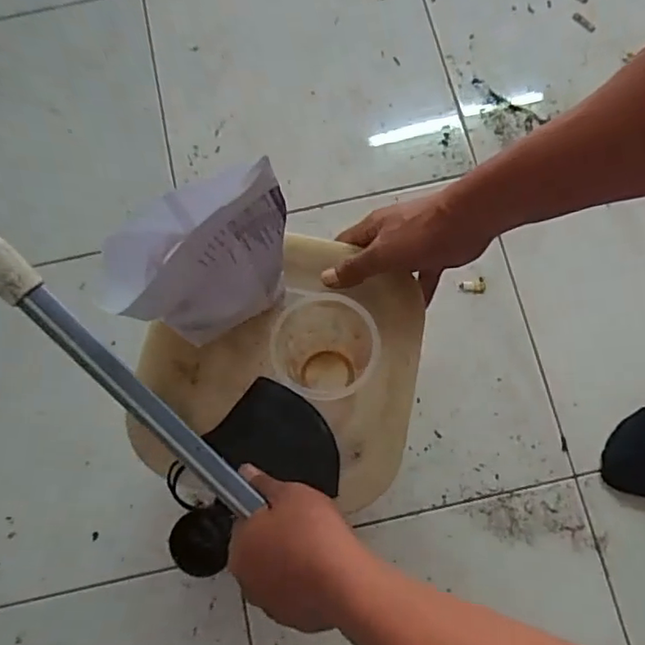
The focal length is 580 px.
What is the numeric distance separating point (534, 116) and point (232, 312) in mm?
566

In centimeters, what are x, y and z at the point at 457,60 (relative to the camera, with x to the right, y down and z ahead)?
(19.0, -36.9, 81.1)

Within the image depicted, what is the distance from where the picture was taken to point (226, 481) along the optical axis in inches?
14.95

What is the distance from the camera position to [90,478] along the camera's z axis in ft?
2.258

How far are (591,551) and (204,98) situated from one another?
0.749 meters

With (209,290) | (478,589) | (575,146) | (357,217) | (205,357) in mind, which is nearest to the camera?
(575,146)

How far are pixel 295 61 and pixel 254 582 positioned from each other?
2.322 feet

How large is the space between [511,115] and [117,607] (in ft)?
2.588

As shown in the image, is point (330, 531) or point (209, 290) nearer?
point (330, 531)

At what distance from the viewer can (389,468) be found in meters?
0.443

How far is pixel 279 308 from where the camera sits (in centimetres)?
48.7

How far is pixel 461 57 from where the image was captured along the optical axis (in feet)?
2.663

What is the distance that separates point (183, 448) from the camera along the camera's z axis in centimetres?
36.6

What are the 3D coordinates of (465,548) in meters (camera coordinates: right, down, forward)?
(0.163, 0.258, 0.658)

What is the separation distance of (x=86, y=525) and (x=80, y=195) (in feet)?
1.371

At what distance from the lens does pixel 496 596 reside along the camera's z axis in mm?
638

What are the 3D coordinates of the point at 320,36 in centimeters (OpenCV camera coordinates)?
(-0.3, -41.8, 84.3)

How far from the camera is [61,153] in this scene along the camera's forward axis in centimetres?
77.5

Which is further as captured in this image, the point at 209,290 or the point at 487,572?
the point at 487,572

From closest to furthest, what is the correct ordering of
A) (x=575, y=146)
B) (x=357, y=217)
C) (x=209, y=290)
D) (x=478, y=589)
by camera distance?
(x=575, y=146), (x=209, y=290), (x=478, y=589), (x=357, y=217)

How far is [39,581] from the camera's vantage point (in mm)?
658

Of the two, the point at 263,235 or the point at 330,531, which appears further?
the point at 263,235

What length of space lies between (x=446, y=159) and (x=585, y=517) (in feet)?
1.569
